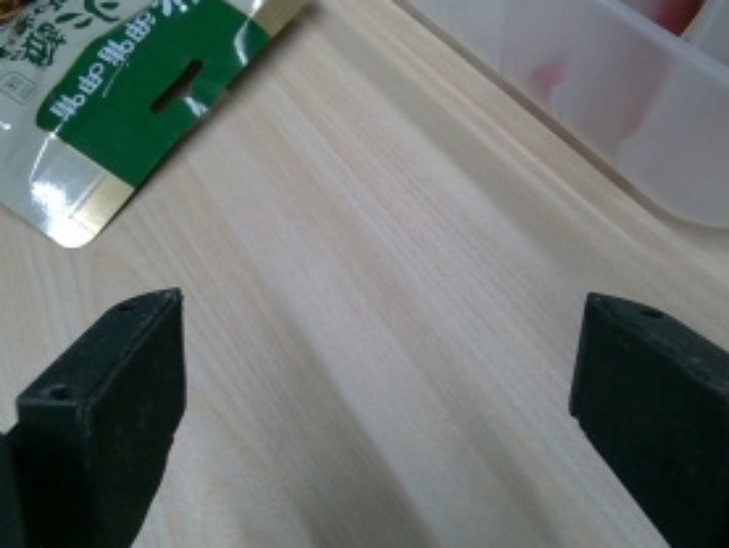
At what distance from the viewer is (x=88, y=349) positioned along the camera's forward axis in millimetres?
73

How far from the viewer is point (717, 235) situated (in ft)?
0.51

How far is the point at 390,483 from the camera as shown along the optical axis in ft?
0.42

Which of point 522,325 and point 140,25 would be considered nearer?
point 522,325

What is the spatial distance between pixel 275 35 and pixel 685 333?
17.5 centimetres

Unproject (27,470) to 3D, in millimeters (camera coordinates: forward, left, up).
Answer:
(62, 38, -22)

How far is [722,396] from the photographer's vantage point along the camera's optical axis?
6.8 centimetres

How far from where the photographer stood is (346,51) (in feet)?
0.67

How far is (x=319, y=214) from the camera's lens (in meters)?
0.17

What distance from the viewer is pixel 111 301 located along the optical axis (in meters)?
0.16

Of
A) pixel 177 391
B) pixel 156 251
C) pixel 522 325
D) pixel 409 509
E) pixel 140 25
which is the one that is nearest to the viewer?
pixel 177 391

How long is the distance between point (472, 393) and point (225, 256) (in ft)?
0.26

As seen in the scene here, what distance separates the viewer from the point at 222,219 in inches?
6.71

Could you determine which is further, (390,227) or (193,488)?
(390,227)

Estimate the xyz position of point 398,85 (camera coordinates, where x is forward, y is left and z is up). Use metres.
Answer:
(0.193, -0.011, 0.063)

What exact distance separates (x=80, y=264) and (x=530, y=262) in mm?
130

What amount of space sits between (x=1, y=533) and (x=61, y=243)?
5.55 inches

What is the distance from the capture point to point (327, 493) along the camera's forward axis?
0.13 meters

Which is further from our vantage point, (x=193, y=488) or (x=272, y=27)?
(x=272, y=27)

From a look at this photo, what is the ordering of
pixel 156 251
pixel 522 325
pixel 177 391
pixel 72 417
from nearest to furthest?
1. pixel 72 417
2. pixel 177 391
3. pixel 522 325
4. pixel 156 251

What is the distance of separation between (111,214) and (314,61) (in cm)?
8.9

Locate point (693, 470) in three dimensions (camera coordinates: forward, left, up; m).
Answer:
(0.073, -0.040, -0.024)

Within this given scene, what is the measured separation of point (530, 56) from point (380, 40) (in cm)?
6.5
